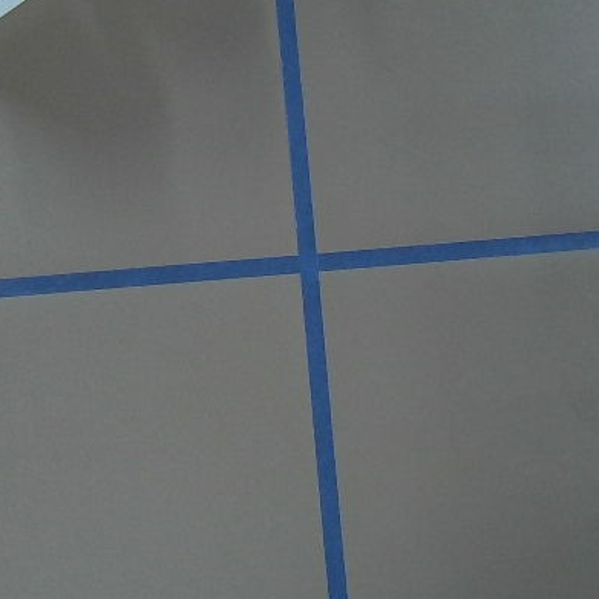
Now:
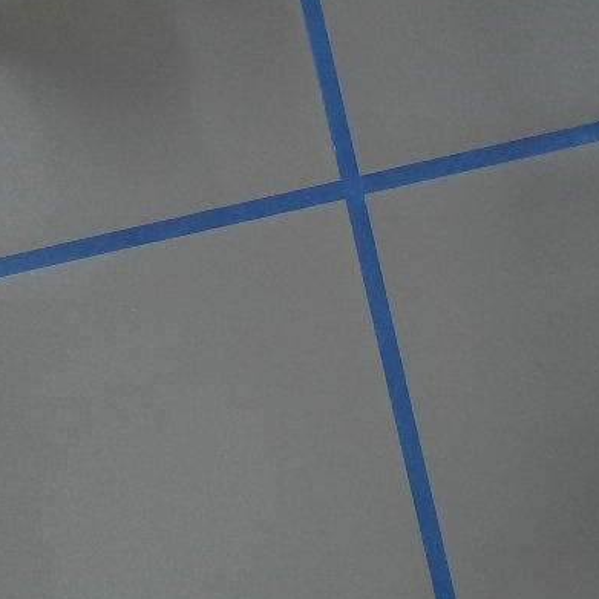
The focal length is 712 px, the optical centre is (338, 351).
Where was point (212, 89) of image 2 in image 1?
[189, 153]
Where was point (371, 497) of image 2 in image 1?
[286, 559]
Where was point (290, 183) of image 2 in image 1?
[250, 251]
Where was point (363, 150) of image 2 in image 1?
[323, 230]
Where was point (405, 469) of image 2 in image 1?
[322, 536]
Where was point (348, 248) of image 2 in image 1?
[297, 320]
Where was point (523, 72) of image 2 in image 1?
[480, 180]
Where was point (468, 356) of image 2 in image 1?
[395, 436]
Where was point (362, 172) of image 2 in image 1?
[319, 250]
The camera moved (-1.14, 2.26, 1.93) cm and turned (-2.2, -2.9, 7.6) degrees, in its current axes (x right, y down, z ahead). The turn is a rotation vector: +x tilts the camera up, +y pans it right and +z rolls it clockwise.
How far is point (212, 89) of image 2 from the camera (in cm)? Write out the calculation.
In image 1: (189, 153)
Lens distortion: small
Without the rotation = (189, 153) rotated by (2.2, 2.9, -7.6) degrees = (198, 145)
Shift in y = 145 - 89 = 56 px
Pixels from centre = 145 - 351 = -206 px
Depth = (focal length * move down - pixels from centre * move ahead) / shift = (712 * 2.26 - (-206) * 1.93) / 56 = (1609.12 - (-397.58)) / 56 = 2006.7 / 56 = 35.8 cm
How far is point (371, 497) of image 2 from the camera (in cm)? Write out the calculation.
In image 1: (286, 559)
Lens distortion: small
Without the rotation = (286, 559) rotated by (2.2, 2.9, -7.6) degrees = (348, 532)
Shift in y = 532 - 497 = 35 px
Pixels from centre = 532 - 351 = 181 px
Depth = (focal length * move down - pixels from centre * move ahead) / shift = (712 * 2.26 - 181 * 1.93) / 35 = (1609.12 - 349.33) / 35 = 1259.79 / 35 = 36.0 cm
